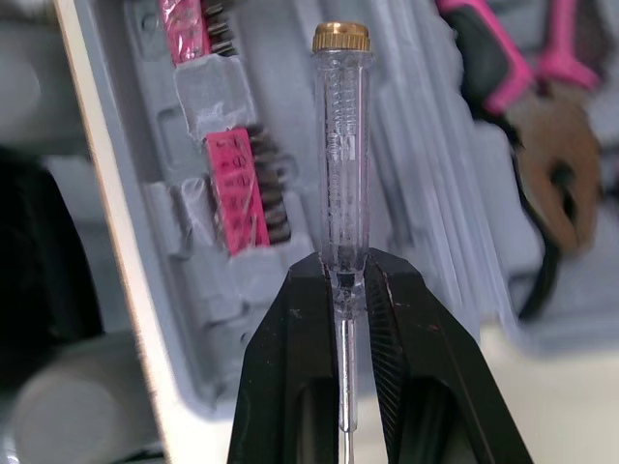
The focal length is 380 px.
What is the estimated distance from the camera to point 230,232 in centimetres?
14.8

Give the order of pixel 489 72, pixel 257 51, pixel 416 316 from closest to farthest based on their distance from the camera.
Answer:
pixel 416 316 → pixel 489 72 → pixel 257 51

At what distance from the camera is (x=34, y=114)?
269mm

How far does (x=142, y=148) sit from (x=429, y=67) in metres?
0.12

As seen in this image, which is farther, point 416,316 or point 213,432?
point 213,432

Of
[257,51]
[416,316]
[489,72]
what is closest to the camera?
[416,316]

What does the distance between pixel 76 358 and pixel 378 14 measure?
30.4 centimetres

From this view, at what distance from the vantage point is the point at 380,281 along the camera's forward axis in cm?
8.0

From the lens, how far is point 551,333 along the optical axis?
0.447ft

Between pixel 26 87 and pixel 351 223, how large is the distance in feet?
0.96

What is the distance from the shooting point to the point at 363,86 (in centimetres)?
8.8

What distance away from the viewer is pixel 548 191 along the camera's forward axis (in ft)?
0.43

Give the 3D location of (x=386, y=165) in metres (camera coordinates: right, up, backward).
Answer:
(0.028, 0.026, -0.141)

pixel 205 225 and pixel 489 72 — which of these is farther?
pixel 205 225

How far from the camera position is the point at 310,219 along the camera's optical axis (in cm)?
14.9

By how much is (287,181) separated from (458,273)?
2.89 inches

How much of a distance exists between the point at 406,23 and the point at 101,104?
12.6 centimetres

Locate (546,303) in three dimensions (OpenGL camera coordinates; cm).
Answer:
(8.6, -2.5, -13.7)

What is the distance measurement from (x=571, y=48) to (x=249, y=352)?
14.3cm

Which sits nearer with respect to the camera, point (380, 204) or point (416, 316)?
point (416, 316)

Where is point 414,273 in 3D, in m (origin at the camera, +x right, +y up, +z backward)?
(0.022, -0.008, -0.082)

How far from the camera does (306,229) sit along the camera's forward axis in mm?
149

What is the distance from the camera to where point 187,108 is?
148 mm
